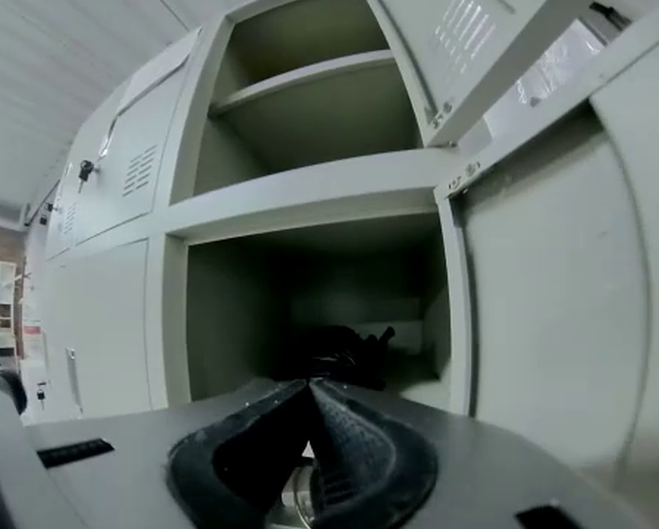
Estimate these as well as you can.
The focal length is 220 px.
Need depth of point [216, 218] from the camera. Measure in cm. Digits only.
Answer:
17.6
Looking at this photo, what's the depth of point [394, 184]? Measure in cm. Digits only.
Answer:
14.7
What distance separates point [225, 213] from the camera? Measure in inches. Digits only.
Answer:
6.9
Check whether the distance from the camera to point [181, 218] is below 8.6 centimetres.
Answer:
no
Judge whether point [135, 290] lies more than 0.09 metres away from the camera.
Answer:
yes
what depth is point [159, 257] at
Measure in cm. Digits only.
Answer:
18.5
